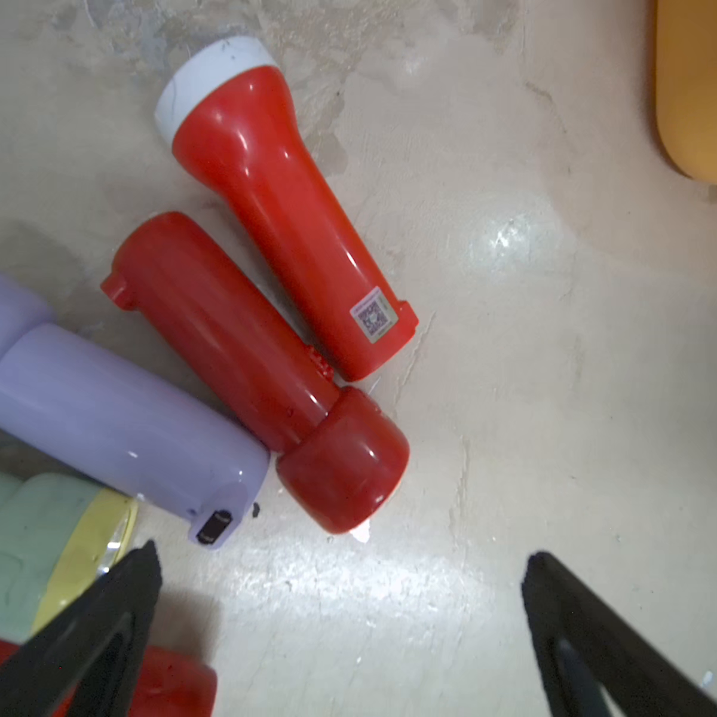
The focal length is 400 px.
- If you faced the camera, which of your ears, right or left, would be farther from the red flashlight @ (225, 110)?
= left
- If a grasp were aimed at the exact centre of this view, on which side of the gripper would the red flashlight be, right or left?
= left
